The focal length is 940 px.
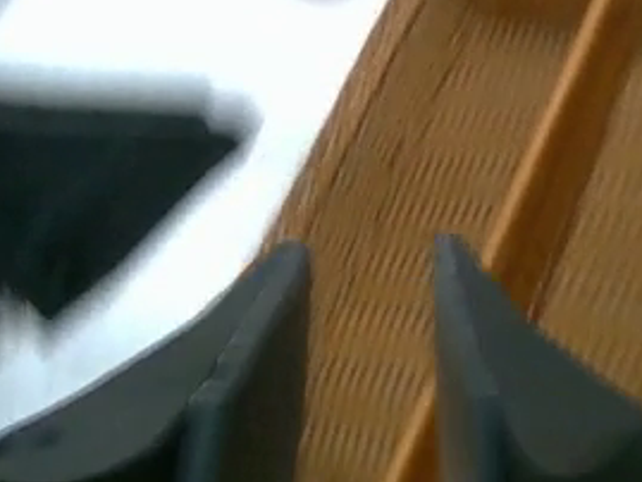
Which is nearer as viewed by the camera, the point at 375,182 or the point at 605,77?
the point at 605,77

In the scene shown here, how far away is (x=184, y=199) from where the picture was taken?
0.300 m

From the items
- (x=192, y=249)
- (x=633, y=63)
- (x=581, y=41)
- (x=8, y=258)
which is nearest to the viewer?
(x=8, y=258)

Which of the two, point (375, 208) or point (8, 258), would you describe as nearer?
point (8, 258)

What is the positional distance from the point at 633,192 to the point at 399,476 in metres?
0.162

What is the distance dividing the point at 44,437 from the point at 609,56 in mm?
376

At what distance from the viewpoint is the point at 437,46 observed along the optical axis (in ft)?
1.543

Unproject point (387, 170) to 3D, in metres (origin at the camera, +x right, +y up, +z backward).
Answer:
(0.033, 0.035, -0.459)

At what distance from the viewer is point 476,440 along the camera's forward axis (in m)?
0.072

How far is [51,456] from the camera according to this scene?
70 mm

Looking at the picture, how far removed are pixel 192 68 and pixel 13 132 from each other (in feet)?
1.137

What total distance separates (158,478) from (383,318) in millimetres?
373

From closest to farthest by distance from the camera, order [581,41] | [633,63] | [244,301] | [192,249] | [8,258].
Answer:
[244,301], [8,258], [581,41], [633,63], [192,249]

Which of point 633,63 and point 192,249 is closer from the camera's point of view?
point 633,63

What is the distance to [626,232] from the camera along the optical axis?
0.396 m

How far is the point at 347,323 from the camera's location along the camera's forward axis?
444 mm

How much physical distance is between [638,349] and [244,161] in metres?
0.256

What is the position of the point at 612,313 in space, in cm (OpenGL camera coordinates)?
(12.0, -3.0, -38.3)

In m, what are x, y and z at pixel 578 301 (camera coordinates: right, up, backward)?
(0.109, -0.025, -0.393)

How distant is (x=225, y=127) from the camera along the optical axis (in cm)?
30.6

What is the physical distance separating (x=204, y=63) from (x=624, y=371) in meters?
0.344

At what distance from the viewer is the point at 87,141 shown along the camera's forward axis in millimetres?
280

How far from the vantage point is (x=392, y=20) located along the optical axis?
1.474 ft
